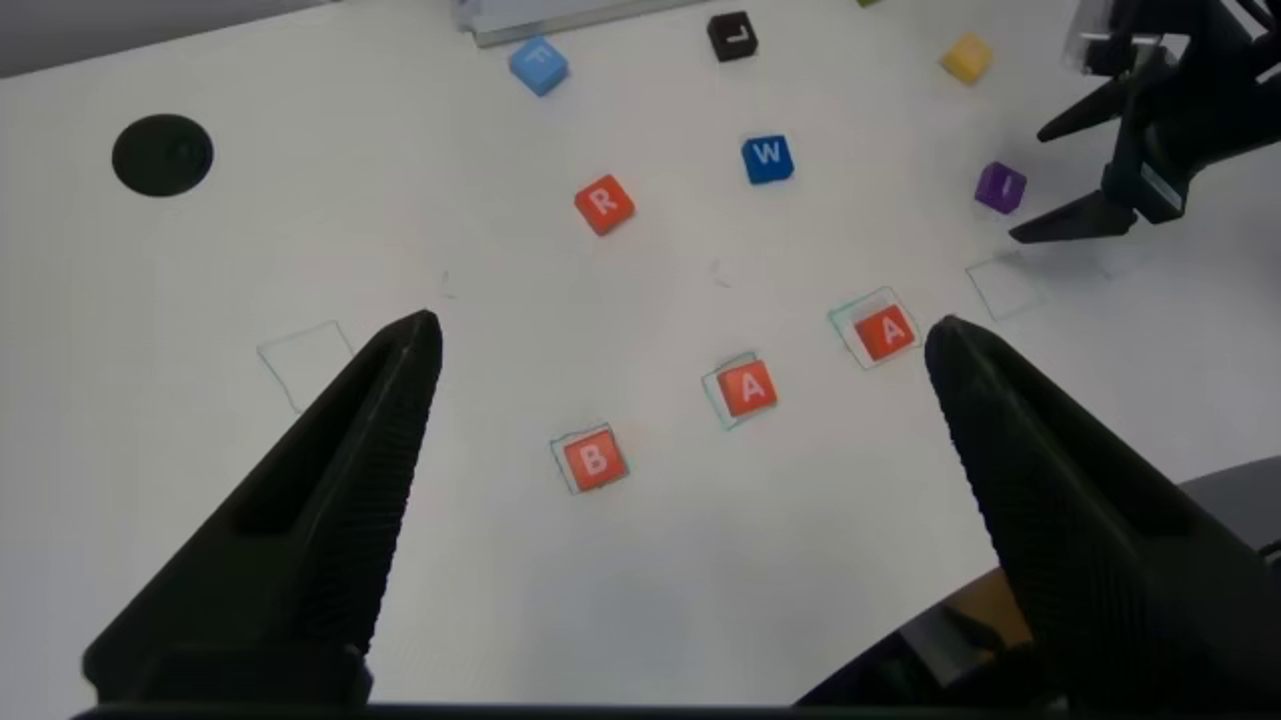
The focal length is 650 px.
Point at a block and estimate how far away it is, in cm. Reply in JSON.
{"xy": [541, 67], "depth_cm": 45.5}
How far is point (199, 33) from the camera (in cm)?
43.9
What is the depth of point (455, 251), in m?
0.43
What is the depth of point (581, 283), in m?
0.44
